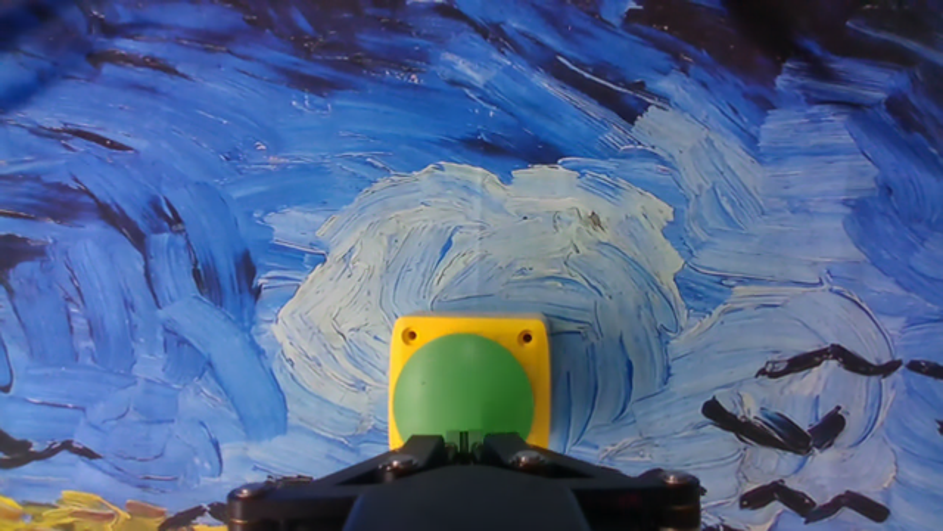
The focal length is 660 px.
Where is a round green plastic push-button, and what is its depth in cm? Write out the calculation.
Location: (463, 391)
Edge pixels: (394, 388), (528, 384)
Apparent size = √((528 − 394)² + (388 − 384)²) = 134 px
Physical size ≈ 5.5 cm
Depth = focal length × physical size ÷ apparent size = 660 × 5.5 ÷ 134 = 27.1 cm
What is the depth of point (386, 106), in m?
0.369
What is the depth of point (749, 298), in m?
0.344
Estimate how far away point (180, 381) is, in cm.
37.4
